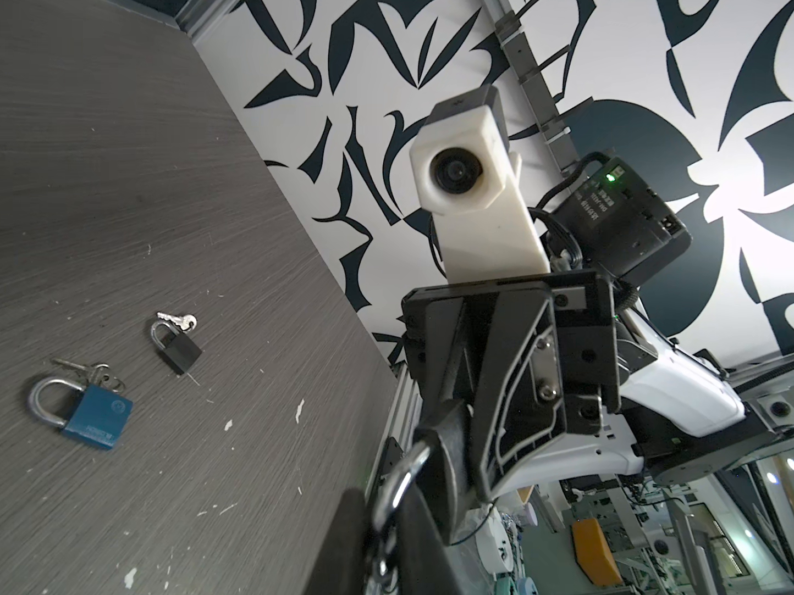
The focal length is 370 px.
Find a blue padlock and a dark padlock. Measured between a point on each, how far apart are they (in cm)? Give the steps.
Blue padlock: at (95, 426), depth ≈ 27.0 cm
Dark padlock: at (179, 350), depth ≈ 35.7 cm
Offset across the image ≈ 4.4 cm
Depth offset = 35.7 - 27.0 = 8.7 cm
Distance = sqrt(offset across the image^2 + depth offset^2) = sqrt(4.4^2 + 8.7^2) = 9.7 cm
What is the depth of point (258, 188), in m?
0.615
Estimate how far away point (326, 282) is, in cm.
68.3
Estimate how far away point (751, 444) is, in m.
0.356
